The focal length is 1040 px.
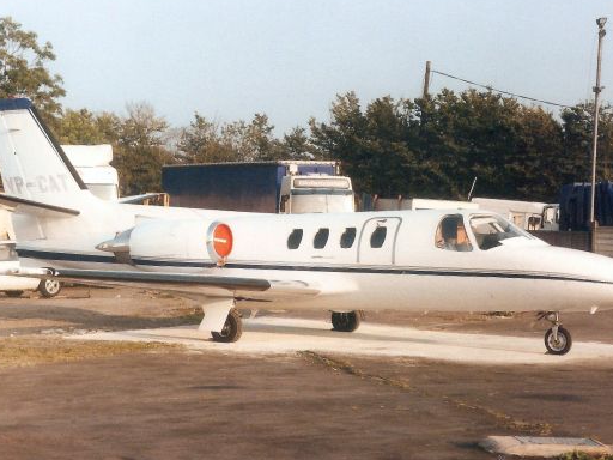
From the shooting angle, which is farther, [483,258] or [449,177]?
[449,177]

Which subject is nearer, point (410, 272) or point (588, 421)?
point (588, 421)

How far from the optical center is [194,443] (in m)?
9.34

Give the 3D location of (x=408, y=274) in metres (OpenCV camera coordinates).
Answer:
(1.74, 0.76, 17.64)

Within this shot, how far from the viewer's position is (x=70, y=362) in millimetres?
15644

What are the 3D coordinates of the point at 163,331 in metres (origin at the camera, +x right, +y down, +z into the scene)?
(-2.88, 2.04, 20.88)

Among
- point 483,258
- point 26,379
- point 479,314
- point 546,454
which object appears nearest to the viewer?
point 546,454

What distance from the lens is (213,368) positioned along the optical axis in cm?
1496

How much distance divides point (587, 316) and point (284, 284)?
31.0 feet

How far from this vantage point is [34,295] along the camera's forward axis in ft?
101

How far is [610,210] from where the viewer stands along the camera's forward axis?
33203 millimetres

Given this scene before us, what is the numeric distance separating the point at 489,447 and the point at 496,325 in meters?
14.1

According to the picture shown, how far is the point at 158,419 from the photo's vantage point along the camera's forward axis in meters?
10.7

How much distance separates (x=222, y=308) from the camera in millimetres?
18702

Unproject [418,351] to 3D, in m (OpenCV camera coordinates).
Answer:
(1.89, 2.05, 17.53)

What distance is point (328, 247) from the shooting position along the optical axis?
18.8m

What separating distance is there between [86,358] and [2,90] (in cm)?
5876

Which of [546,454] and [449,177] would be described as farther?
[449,177]

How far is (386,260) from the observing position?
58.8 ft

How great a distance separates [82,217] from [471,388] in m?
10.9

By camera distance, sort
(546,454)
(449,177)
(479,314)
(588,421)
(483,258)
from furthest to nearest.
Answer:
1. (449,177)
2. (479,314)
3. (483,258)
4. (588,421)
5. (546,454)

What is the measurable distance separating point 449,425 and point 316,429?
134 centimetres

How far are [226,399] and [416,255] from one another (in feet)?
21.2
